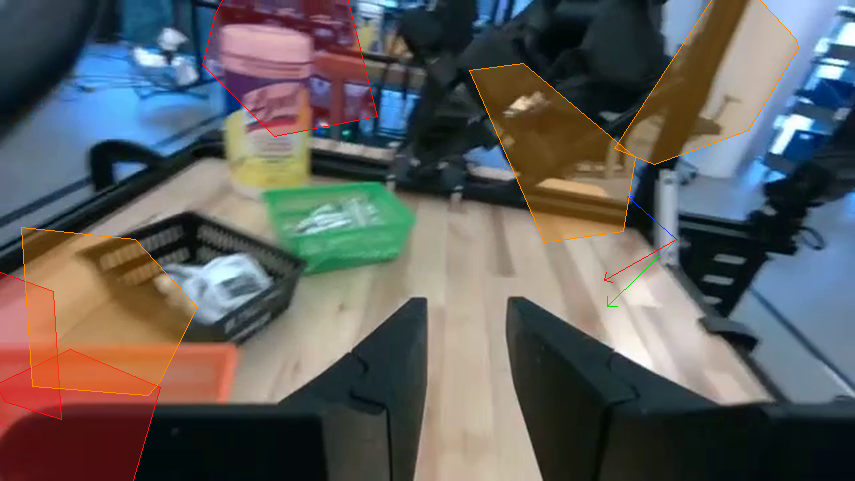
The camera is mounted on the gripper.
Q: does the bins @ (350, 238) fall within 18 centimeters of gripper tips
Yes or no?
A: no
